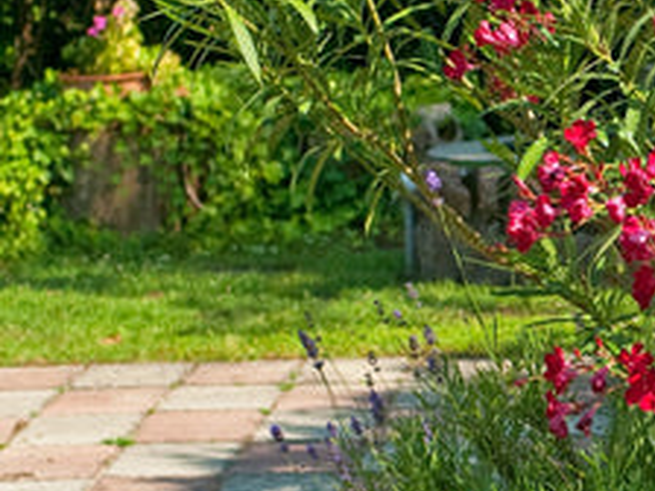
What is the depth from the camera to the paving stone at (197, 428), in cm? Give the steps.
Opposite edges: (139, 426), (257, 426)
Actual size parallel to the image plane ≈ 37.1 cm
Apparent size = 257 − 139 = 118 px
Focal length ≈ 4330 px
Distance from the camera = focal length × actual size ÷ apparent size = 4330 × 37.1 ÷ 118 = 1361.4 cm
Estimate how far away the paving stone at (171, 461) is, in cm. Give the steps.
Opposite edges: (111, 463), (228, 461)
Actual size parallel to the image plane ≈ 34.9 cm
Apparent size = √((228 − 111)² + (463 − 461)²) = 117 px
Distance from the camera = focal length × actual size ÷ apparent size = 4330 × 34.9 ÷ 117 = 1291.6 cm
